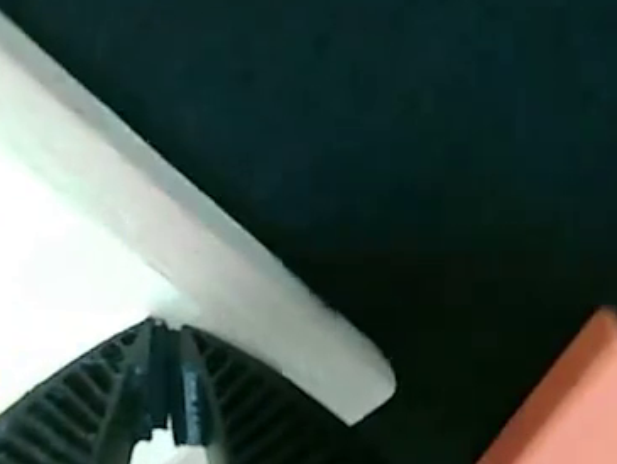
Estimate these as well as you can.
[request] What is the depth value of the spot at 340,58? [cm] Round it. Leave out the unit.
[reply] 10
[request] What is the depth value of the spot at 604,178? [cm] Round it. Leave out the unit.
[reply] 11
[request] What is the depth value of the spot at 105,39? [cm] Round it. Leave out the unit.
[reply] 10
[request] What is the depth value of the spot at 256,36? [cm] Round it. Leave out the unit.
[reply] 10
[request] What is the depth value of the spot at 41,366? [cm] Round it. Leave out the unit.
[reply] 13
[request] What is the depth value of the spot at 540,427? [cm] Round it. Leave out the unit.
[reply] 13
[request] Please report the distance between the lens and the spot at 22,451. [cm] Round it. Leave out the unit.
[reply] 9
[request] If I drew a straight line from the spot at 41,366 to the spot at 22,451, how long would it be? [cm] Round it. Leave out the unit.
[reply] 4
